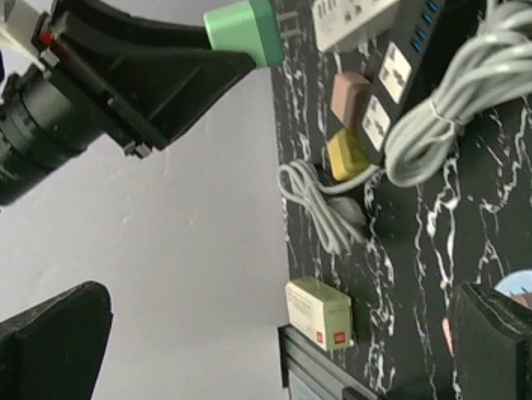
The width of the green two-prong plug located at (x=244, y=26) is 4.4 cm.
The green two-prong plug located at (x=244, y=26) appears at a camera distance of 38.0 cm.
